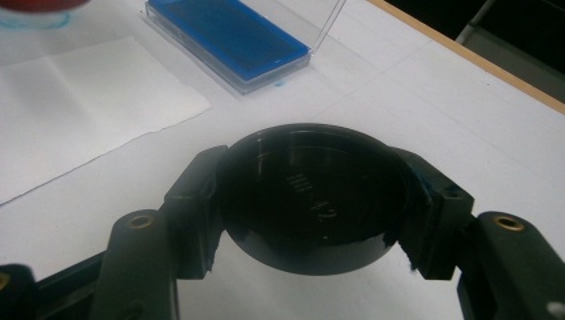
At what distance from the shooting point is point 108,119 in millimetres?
189

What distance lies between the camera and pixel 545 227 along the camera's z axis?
22.0cm

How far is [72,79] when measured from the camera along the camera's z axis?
7.99 inches

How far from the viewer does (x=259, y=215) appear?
96mm

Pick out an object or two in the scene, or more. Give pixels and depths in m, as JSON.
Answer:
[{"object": "black round cap", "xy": [313, 194], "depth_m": 0.105}]

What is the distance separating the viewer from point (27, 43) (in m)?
0.215

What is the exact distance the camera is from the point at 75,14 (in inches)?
9.85

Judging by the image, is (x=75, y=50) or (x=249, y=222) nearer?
(x=249, y=222)

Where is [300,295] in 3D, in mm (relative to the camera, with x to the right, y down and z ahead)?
(10, 69, 148)

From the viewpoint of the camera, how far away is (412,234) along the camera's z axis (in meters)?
0.085

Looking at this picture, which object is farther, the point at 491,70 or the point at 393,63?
the point at 491,70

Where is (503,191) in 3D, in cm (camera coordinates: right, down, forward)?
(18.1, 2.5, 23.4)

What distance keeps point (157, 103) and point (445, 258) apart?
19.8 cm

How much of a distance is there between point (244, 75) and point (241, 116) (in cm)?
3.5

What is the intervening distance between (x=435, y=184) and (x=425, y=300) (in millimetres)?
115

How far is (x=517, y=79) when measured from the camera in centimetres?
42.7

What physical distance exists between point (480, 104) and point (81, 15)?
403 millimetres

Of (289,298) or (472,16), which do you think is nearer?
(289,298)
